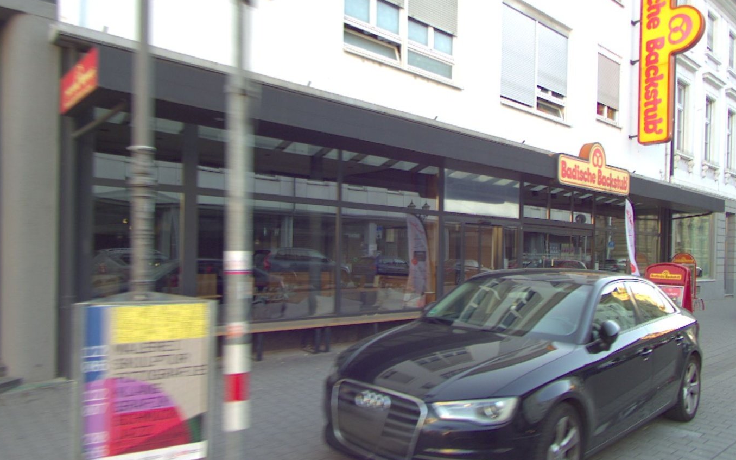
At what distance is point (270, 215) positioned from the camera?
46.9ft

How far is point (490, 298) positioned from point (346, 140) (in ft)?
9.30

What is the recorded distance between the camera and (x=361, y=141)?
7032 millimetres

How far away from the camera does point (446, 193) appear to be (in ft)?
33.7

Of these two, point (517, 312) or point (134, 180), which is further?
point (134, 180)

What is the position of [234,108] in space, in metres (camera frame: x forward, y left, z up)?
(2.07, 0.51, 0.44)

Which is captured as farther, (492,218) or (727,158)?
(727,158)

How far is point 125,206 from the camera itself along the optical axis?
14943mm

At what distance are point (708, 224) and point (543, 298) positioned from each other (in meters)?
18.5

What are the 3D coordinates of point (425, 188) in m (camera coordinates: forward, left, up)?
(10.13, -1.07, 0.74)

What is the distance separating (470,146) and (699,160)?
14662mm

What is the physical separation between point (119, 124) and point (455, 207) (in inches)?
238

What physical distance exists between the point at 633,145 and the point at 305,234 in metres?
9.67

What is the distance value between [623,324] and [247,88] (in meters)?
3.24

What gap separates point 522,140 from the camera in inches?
440

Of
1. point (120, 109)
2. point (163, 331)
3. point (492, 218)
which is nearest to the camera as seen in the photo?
point (120, 109)

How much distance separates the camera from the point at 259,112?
82.6 inches

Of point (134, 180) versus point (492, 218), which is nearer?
point (134, 180)

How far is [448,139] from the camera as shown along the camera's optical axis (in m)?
7.80

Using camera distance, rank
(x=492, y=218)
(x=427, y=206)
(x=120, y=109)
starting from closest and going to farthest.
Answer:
(x=120, y=109) < (x=427, y=206) < (x=492, y=218)

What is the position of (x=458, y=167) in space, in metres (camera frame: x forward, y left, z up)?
(9.21, -1.52, 1.01)

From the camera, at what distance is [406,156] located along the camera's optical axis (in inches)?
316

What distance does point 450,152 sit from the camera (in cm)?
785
